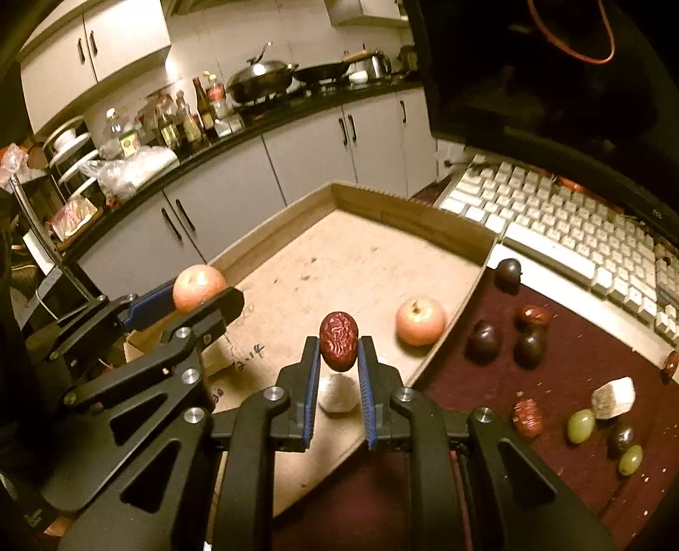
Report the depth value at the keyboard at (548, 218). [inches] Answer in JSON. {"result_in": 7.7}
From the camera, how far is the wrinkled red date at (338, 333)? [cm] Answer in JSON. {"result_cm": 11.7}
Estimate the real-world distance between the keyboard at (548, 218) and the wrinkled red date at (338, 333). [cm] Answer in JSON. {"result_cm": 24.5}
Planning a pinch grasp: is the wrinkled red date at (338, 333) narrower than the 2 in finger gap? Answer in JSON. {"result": true}
